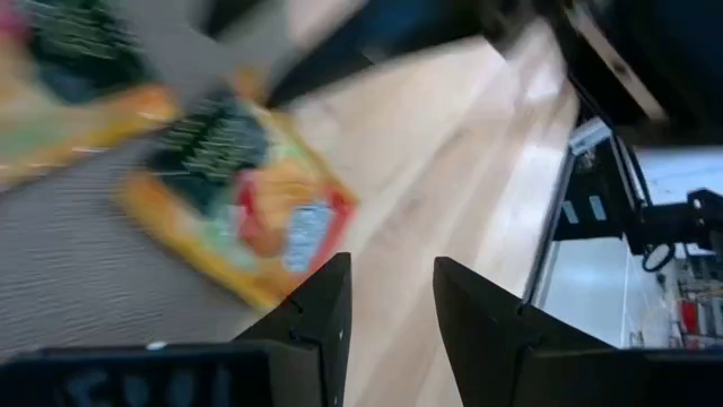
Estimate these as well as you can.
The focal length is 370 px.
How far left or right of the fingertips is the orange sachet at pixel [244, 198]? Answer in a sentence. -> The left/right displacement of the orange sachet at pixel [244, 198] relative to the tool tip is 5.2cm to the left.
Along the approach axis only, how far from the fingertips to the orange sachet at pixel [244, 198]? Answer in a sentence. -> In the gripper's forward direction, the gap from the tips to the orange sachet at pixel [244, 198] measures 2.4cm.
